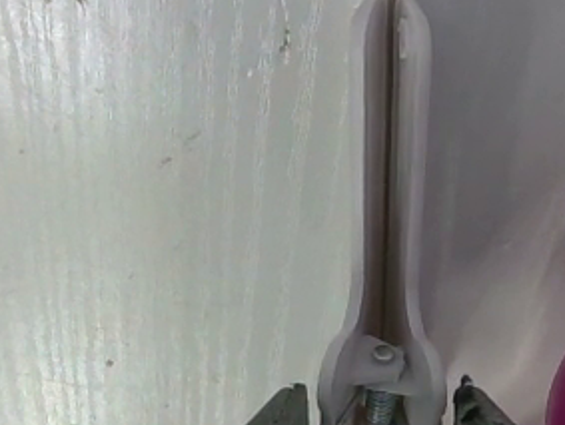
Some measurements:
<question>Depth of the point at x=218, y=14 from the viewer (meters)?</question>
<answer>0.144 m</answer>
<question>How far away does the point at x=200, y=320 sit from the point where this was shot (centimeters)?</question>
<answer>18.5 cm</answer>
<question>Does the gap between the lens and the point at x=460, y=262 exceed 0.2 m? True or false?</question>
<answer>false</answer>
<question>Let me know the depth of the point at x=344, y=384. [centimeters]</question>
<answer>15.9 cm</answer>
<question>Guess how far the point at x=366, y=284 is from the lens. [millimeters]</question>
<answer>161 mm</answer>
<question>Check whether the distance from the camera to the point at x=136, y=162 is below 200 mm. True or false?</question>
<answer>true</answer>
